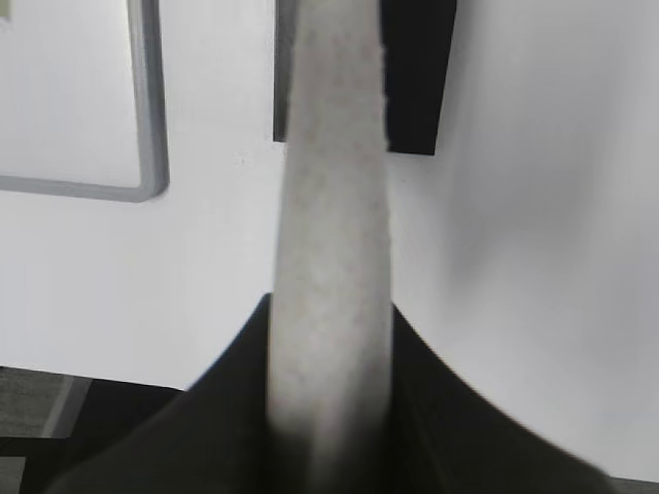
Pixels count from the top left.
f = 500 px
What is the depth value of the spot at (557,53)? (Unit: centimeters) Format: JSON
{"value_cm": 22.2}
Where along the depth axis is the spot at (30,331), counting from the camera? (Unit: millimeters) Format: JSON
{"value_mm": 306}
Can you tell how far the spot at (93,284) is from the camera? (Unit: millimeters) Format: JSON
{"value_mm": 290}
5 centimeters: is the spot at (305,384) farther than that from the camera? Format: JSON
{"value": true}
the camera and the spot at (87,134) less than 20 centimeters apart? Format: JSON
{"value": false}
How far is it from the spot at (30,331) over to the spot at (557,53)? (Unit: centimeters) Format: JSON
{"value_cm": 32.3}
